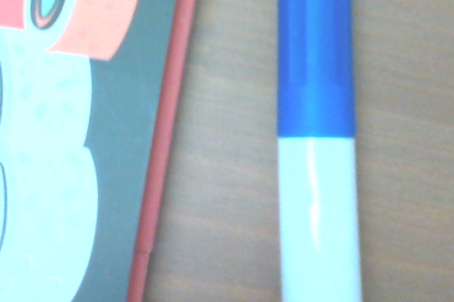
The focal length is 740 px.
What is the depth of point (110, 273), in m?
0.138
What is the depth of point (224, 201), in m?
0.152
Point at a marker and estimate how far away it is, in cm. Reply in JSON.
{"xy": [316, 115], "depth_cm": 14.1}
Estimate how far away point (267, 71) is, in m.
0.155
